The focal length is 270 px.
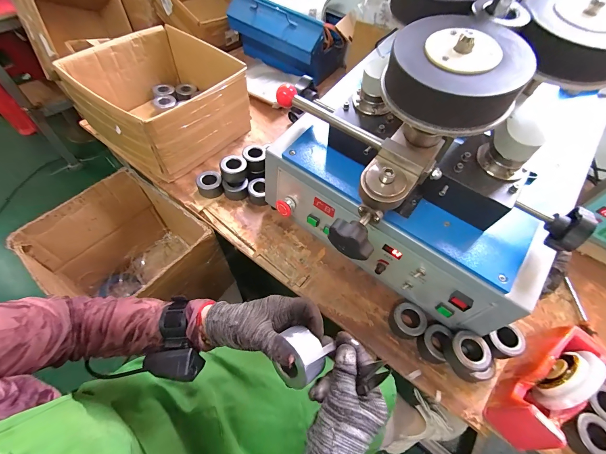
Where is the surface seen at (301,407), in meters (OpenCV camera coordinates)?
(-0.002, 0.277, 0.419)

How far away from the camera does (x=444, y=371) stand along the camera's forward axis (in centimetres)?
49.3

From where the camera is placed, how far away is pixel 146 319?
0.348 metres

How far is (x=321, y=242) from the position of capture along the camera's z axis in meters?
0.618

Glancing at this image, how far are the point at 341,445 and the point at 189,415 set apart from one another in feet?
0.850

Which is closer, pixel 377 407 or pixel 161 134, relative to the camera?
pixel 377 407

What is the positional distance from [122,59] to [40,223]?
0.458m

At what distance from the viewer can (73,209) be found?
638 millimetres

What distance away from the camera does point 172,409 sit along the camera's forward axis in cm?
40.2

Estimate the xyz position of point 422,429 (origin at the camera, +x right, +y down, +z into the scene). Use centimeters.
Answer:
(30.1, 51.0, 68.8)

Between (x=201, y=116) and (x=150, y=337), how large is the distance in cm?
49.4

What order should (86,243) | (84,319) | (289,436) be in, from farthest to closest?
(86,243), (289,436), (84,319)

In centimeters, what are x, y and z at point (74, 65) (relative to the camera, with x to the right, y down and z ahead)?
(-53.6, -37.7, 63.9)

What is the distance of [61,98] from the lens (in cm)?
134.5

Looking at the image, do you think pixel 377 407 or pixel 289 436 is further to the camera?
pixel 289 436

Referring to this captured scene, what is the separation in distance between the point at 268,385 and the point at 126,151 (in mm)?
607

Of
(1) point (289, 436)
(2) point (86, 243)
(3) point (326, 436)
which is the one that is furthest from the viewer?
(2) point (86, 243)

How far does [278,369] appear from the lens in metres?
0.323

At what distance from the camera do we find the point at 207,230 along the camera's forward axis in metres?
0.615

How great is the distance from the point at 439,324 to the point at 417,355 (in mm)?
71

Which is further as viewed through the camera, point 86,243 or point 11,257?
point 11,257

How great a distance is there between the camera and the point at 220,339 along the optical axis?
1.082 feet

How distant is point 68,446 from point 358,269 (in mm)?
485
